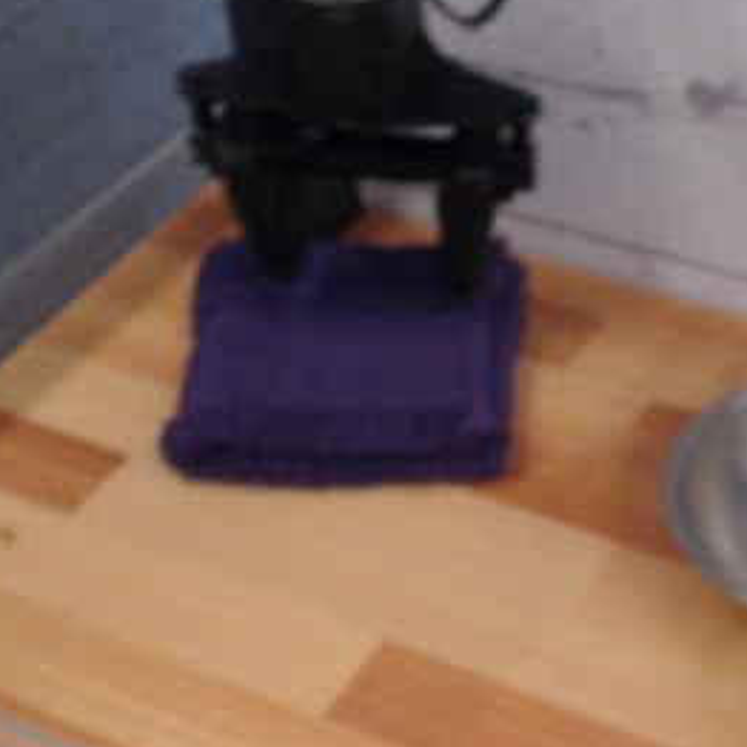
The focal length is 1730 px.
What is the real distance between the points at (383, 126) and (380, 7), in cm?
4.2
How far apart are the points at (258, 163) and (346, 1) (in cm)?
7.1
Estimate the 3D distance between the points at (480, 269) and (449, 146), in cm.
3.8
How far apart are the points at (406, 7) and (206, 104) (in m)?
0.06
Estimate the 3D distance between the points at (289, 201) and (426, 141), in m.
0.05
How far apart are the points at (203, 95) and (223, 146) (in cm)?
1.6
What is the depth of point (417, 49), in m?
0.50
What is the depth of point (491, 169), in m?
0.49
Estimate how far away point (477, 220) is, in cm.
50.5
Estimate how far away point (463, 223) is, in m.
0.51
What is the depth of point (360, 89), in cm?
47.5
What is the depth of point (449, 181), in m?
0.50
